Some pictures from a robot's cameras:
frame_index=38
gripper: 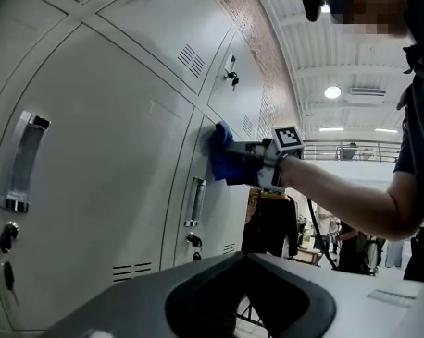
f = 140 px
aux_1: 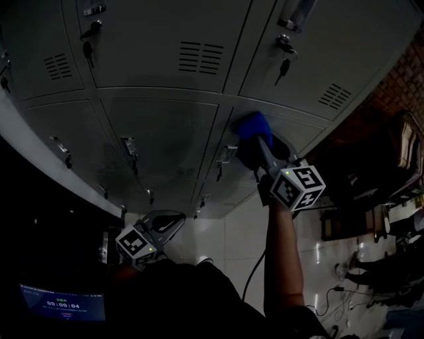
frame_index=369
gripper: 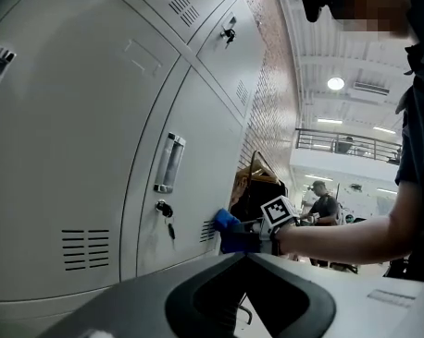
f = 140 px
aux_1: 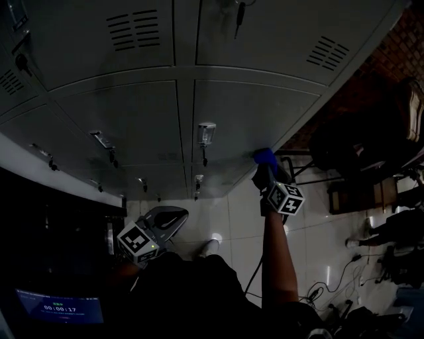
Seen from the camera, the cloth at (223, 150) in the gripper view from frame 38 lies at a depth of 0.35 m.
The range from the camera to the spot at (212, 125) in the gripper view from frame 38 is 0.35 m.
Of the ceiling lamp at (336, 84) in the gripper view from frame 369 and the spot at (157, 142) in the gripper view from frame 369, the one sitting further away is the ceiling lamp at (336, 84) in the gripper view from frame 369.
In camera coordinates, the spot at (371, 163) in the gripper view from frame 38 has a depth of 2.80 m.
